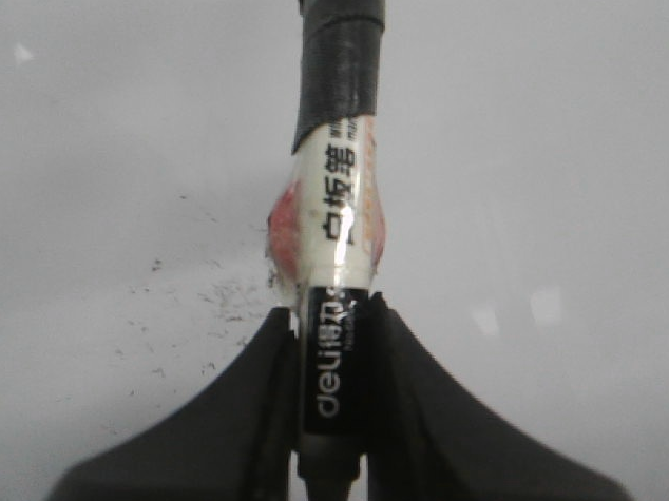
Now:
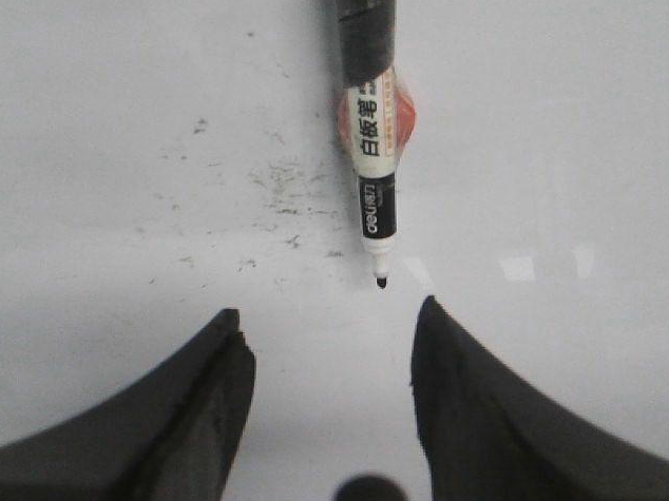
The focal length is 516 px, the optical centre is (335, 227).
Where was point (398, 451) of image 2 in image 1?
out of view
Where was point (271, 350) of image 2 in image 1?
hidden
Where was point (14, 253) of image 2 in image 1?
[17, 386]
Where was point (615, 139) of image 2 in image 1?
[472, 228]
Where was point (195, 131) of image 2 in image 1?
[153, 269]
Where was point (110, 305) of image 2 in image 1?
[99, 418]
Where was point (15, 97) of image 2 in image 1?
[11, 266]
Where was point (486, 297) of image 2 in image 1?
hidden
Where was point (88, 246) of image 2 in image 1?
[76, 371]
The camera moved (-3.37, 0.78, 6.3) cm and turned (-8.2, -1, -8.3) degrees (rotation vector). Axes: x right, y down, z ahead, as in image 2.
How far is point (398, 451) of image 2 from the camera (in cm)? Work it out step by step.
In image 1: out of view, so can't triangulate
Depth ~ 32.3 cm
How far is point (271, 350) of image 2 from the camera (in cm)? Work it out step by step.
In image 1: hidden, so can't triangulate
Depth ~ 27.1 cm
